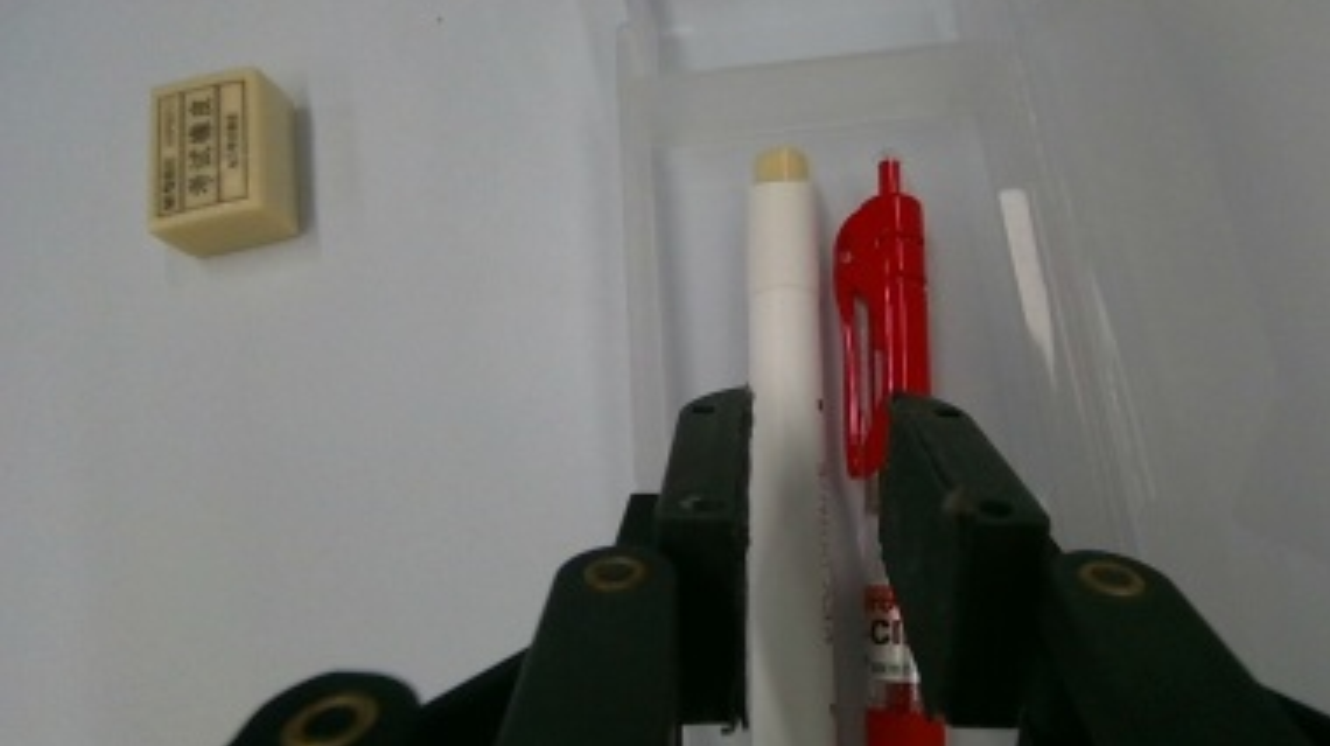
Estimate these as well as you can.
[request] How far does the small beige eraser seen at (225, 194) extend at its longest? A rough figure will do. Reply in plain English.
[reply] Roughly 3 cm.
